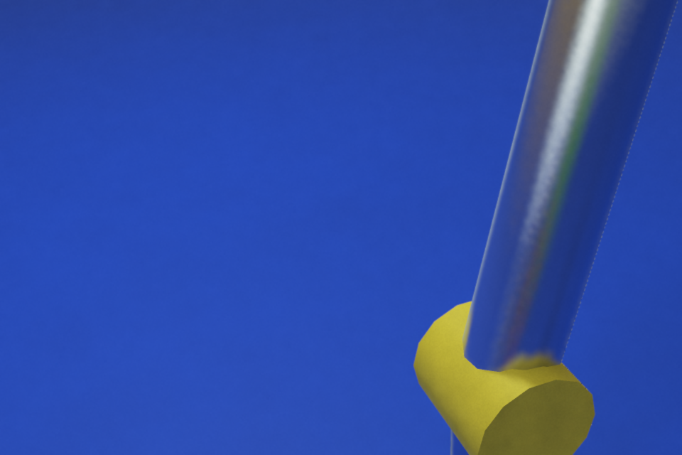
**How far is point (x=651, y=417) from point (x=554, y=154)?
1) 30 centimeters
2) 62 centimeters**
1)

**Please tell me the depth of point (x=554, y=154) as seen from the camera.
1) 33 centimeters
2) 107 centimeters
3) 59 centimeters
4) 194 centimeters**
1)

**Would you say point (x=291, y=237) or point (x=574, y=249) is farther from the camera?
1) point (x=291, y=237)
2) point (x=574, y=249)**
1)

